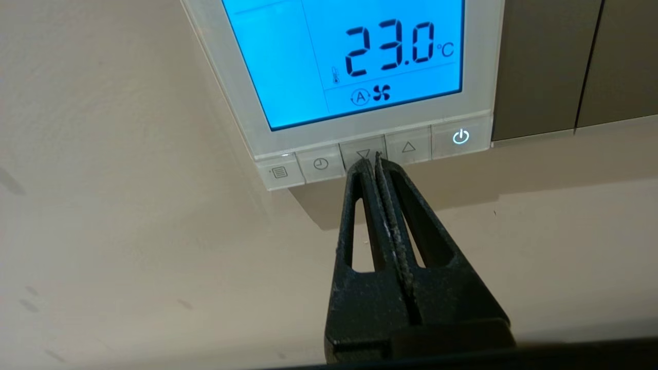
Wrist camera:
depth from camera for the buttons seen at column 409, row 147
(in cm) about 11.9 centimetres
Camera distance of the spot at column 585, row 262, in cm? about 19.9 centimetres
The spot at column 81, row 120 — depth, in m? about 0.157 metres
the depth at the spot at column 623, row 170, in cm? about 15.9 centimetres
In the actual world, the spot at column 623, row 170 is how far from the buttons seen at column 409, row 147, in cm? about 12.1 centimetres
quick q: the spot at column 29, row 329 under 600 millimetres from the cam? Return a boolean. true
